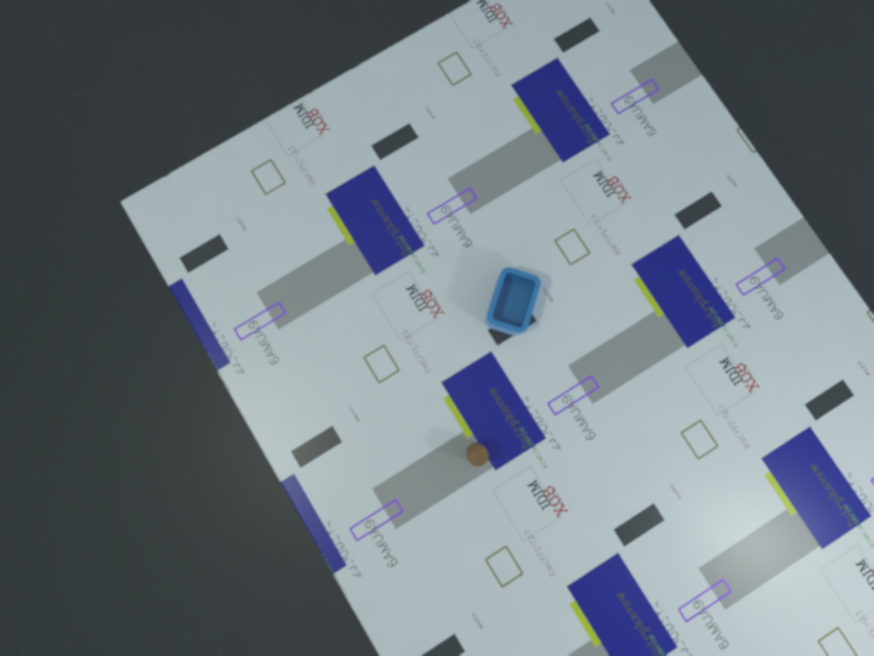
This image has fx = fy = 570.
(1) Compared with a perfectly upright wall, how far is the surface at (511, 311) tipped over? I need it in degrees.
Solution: 90
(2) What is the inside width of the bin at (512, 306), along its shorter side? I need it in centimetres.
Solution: 4
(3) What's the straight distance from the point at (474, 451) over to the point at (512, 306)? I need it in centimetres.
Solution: 19
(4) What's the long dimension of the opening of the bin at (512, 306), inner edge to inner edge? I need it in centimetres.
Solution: 6
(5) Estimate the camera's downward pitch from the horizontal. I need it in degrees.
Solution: 83
